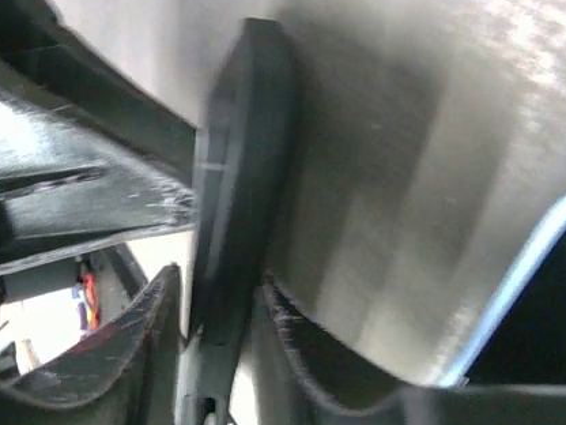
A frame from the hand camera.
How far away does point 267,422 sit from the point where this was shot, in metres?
I'd estimate 0.099 metres.
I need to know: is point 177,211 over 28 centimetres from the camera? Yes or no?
no
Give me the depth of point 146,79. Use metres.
Estimated at 0.252 metres.
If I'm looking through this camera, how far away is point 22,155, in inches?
Depth: 6.0 inches.
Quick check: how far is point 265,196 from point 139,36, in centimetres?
About 15.5 centimetres apart.
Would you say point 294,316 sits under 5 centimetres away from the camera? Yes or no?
no
